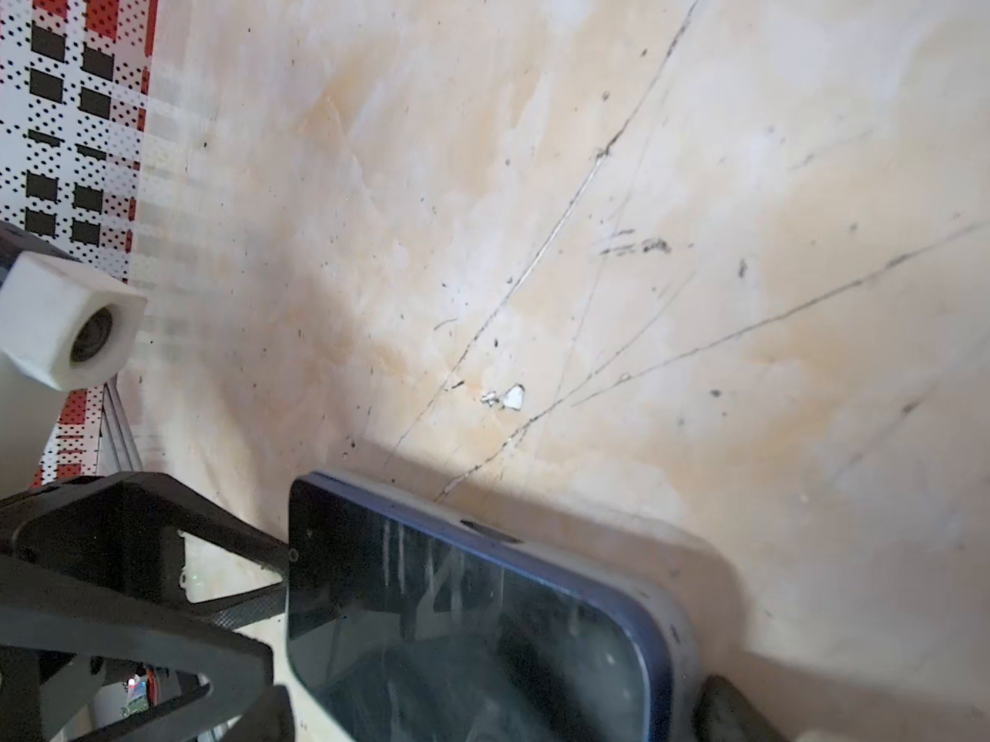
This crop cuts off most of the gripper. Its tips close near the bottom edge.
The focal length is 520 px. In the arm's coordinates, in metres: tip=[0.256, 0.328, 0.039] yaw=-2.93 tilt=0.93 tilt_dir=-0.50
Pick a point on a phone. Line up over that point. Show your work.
Phone: at (501, 666)
Going straight down, the gripper lands at: (531, 695)
Offset right in the image: about -0.008 m
Offset up in the image: about 0.003 m
Image right, in the arm's axes = (cos(yaw), sin(yaw)) = (cos(-2.93), sin(-2.93)) = (-0.978, -0.210)
Image up, in the arm's axes = (-sin(yaw), cos(yaw)) = (0.210, -0.978)
Move = offset right * image right + offset up * image up = -0.008 * (-0.978, -0.210) + 0.003 * (0.210, -0.978) = (0.008, -0.001) m
Target = tip + move = (0.256, 0.328) + (0.008, -0.001) = (0.264, 0.327) m
Distance to move = sqrt(0.008^2 + (-0.001)^2) = 0.008 m
Lined up already (within 0.02 m)? 0.008 < 0.02, so yes
